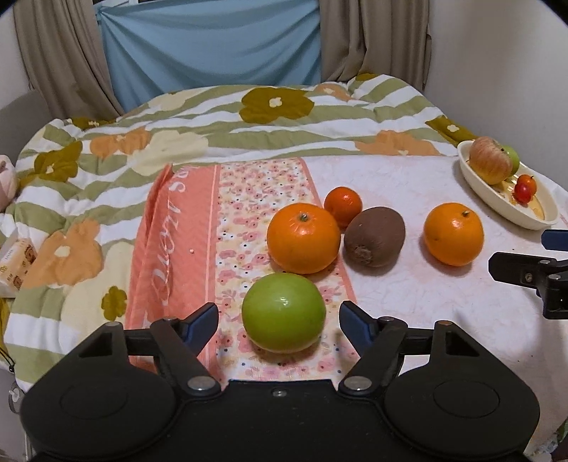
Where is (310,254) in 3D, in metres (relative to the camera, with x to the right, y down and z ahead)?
(0.022, 0.005, 0.194)

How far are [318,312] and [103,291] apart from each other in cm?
46.3

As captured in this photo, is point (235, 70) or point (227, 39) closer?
point (227, 39)

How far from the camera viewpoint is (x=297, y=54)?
1.179 metres

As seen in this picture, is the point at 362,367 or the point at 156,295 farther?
the point at 156,295

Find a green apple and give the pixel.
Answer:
[283, 313]

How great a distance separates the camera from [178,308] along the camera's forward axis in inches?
7.59

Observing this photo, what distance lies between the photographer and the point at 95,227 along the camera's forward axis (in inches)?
21.73

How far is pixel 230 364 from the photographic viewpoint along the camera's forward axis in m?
0.169

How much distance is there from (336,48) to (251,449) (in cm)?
142.7

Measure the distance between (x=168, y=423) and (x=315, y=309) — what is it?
0.377 feet

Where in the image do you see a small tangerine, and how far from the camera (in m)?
[343,206], 0.231 m

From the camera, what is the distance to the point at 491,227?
9.68 inches

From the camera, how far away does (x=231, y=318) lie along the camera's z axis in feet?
0.629

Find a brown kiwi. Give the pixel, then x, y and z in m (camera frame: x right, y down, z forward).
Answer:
(375, 236), at (0.074, -0.008, 0.198)

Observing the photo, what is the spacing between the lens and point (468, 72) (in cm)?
82.5

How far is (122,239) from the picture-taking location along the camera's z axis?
0.526 metres

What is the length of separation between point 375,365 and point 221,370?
127 mm

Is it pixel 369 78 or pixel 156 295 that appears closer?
pixel 156 295

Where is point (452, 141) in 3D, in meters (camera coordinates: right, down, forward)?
(0.632, -0.390, 0.767)
